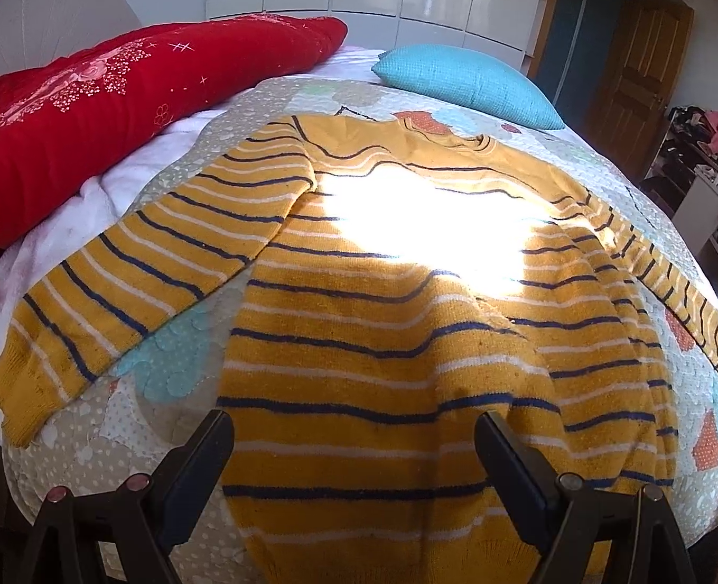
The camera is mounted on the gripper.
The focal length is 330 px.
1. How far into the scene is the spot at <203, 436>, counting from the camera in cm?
8.3 cm
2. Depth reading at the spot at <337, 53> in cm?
100.1 cm
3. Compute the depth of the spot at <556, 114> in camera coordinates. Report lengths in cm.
54.1 cm
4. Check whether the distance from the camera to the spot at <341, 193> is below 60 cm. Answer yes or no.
Yes
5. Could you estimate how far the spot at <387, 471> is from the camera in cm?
12.6 cm
